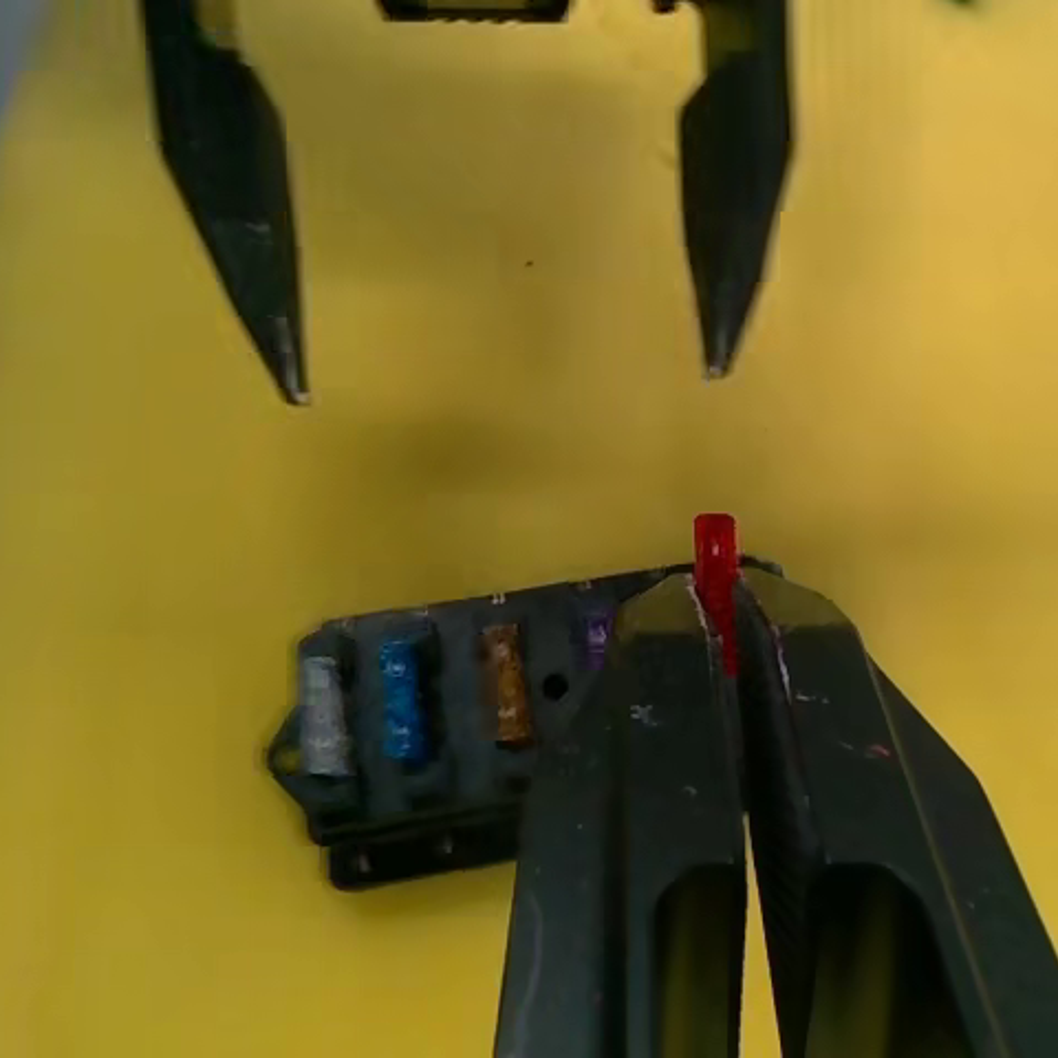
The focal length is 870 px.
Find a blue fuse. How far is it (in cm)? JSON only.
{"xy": [406, 726], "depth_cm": 15.2}
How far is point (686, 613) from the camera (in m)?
0.081
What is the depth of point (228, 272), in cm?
12.8
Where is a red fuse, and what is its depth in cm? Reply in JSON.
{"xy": [715, 530], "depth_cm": 10.2}
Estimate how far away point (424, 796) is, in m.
0.153
